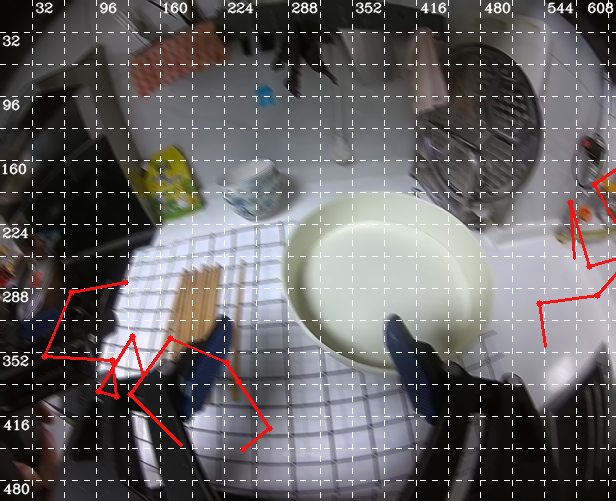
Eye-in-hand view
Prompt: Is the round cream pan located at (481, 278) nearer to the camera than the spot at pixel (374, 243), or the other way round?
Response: the round cream pan located at (481, 278)

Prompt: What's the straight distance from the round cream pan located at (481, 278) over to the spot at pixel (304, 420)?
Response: 302 mm

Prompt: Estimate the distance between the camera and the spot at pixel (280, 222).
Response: 436 mm

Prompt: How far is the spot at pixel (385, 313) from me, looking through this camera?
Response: 298 mm

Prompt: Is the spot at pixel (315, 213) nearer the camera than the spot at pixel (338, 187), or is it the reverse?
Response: the spot at pixel (315, 213)

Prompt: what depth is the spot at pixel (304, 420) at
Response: 241 mm

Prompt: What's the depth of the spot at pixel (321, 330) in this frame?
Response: 293 mm

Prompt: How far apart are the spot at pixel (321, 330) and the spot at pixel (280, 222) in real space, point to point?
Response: 226 mm

